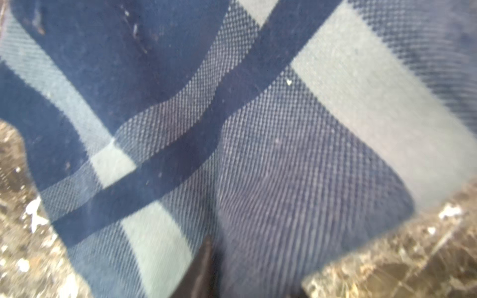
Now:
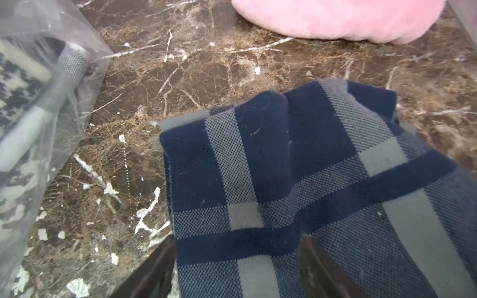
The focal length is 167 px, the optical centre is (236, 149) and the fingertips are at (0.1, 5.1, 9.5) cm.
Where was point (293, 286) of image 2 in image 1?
[200, 226]
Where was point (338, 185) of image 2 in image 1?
[228, 67]
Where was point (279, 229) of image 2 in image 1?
[148, 161]
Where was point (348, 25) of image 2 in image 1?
out of view
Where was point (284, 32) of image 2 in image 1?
out of view
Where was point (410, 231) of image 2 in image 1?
[339, 86]
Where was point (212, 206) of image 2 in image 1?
[79, 167]
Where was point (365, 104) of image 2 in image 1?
out of view
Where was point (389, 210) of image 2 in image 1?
[302, 69]
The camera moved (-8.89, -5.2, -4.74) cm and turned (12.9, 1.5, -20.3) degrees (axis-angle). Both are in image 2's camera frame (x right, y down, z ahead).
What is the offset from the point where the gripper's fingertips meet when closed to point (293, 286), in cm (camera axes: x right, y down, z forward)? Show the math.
Same point in image 1: (200, 226)
Lens distortion: small
Corrected for the turn = (200, 226) rotated by (-12.9, -1.5, 20.3) degrees = (155, 256)
Disparity in x = 155 - 293 = -138 px
Pixels from centre = 155 - 236 = -81 px
Depth = (focal length · move right - pixels from centre · move ahead) / disparity = (167 · (-8.89) - (-81) · (-4.74)) / (-138) = (-1484.63 - 383.94) / (-138) = -1868.57 / (-138) = 13.5 cm
Right of the camera ≈ 4.6 cm
Down from the camera ≈ 10.4 cm
From the fingertips = (right, down, depth) - fingertips = (4.6, 10.4, 13.5) - (0.1, 5.1, 9.5) = (4.5, 5.3, 4.0) cm
Would closing now pinch that exact spot? no
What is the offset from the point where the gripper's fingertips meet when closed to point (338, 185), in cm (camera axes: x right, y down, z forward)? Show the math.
Same point in image 1: (228, 67)
Lens distortion: small
Corrected for the turn = (228, 67) rotated by (-12.9, -1.5, 20.3) degrees = (245, 110)
Disparity in x = 245 - 338 = -93 px
Pixels from centre = 245 - 236 = 9 px
Depth = (focal length · move right - pixels from centre · move ahead) / disparity = (167 · (-8.89) - 9 · (-4.74)) / (-93) = (-1484.63 - (-42.66)) / (-93) = -1441.97 / (-93) = 15.5 cm
Right of the camera ≈ 9.5 cm
Down from the camera ≈ 3.1 cm
From the fingertips = (right, down, depth) - fingertips = (9.5, 3.1, 15.5) - (0.1, 5.1, 9.5) = (9.4, -2.0, 6.0) cm
Would closing now pinch that exact spot? no
